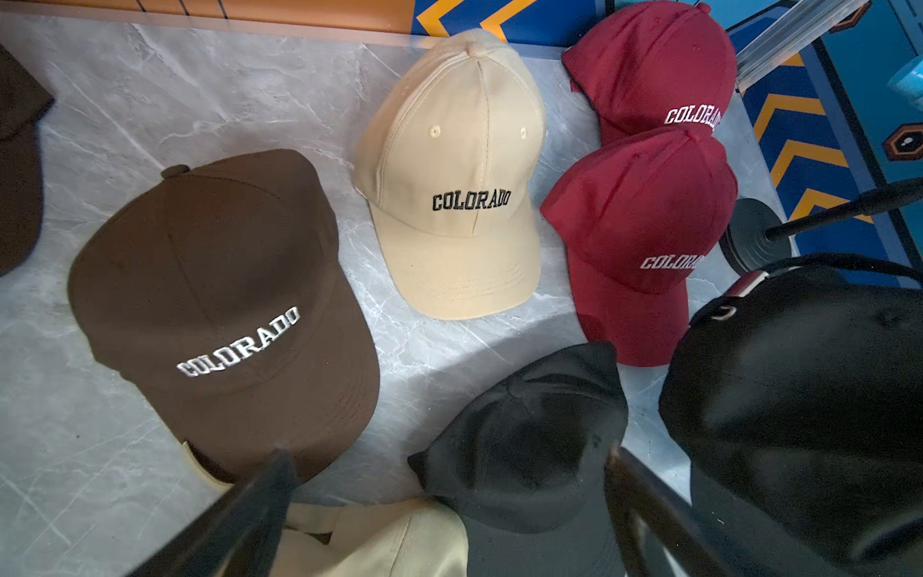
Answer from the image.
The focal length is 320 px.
From the wrist camera view, is the black cap at pixel (514,465) on the gripper's left side? Write 1 for yes and 0 for no.
0
Homework: given the wrist camera view, must the robot's hand move up or down to point directly at the black cap at pixel (514,465)?
Down.
How far must the end effector move forward until its tips are level with the black cap at pixel (514,465)? [m] No need to be exact.
0.09 meters.
To get the tool pointing straight at the beige cap at pixel (450,145), which way do I go and by how much? [m] No need to be exact.
Left: 0.00 meters, up: 0.06 meters.
